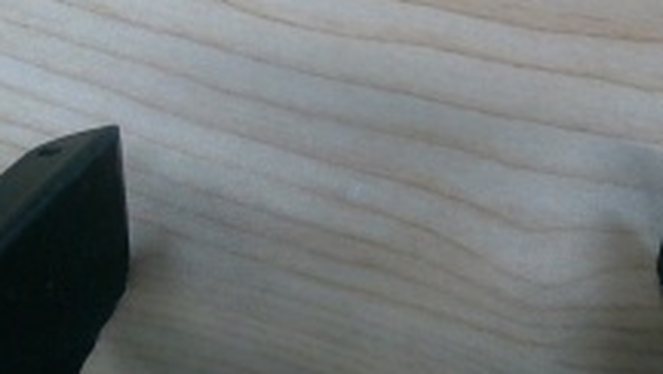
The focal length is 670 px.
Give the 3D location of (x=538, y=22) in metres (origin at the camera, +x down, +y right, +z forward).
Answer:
(-0.030, 0.038, 0.122)

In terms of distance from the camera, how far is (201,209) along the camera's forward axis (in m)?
0.11

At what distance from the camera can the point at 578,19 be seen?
0.12m

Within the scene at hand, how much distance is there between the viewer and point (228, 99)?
115mm

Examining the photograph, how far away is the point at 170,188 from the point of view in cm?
10.9

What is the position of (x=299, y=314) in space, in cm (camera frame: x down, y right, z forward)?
(1.9, -0.5, 10.1)

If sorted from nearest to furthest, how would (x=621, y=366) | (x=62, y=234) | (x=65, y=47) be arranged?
(x=62, y=234), (x=621, y=366), (x=65, y=47)

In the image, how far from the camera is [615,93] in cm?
11.6

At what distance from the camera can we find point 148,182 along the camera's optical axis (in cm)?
10.9

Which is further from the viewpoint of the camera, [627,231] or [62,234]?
[627,231]

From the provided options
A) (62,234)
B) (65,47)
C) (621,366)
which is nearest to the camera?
(62,234)

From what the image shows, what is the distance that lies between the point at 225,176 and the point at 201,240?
1.1 cm

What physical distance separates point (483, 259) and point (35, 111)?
7.9 cm

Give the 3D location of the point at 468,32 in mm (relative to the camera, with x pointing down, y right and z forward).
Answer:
(-29, 25, 121)

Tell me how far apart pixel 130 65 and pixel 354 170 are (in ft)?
0.15

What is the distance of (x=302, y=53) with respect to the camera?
11.9 centimetres

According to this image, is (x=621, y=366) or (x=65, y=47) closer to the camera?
(x=621, y=366)

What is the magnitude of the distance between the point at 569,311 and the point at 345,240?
3.5 centimetres

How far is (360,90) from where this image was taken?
0.380 ft

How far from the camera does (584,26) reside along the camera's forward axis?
121 millimetres

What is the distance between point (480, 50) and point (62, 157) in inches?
2.92

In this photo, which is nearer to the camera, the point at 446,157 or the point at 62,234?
the point at 62,234

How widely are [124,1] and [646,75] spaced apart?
0.316 feet
